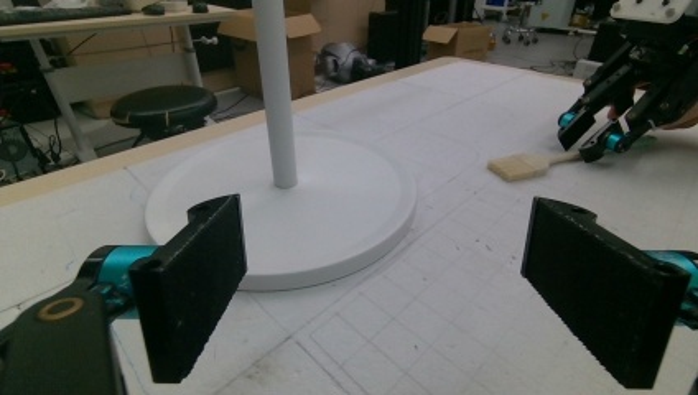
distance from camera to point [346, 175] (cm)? 29.7 centimetres
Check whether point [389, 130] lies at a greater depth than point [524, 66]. No
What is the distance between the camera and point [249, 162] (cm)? 31.6 centimetres
